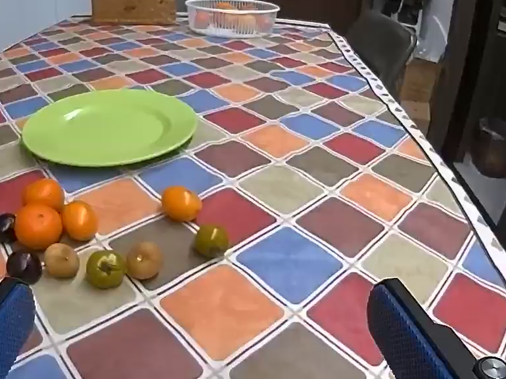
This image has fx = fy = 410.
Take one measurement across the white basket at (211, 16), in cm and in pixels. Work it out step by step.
Actual span ≈ 23.1 cm
Edges: (188, 15), (274, 20)
Apparent span = √((274 − 188)² + (20 − 15)²) = 86 px
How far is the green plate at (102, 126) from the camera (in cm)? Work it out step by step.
Actual span ≈ 21.8 cm
Edges: (21, 133), (196, 122)
Apparent span = √((196 − 21)² + (133 − 122)²) = 175 px
Distance = focal length × actual span ÷ apparent span = 410 × 21.8 ÷ 175 = 51.1 cm
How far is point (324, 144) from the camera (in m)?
0.502
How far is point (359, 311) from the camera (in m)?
0.270
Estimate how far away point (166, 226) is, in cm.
35.1
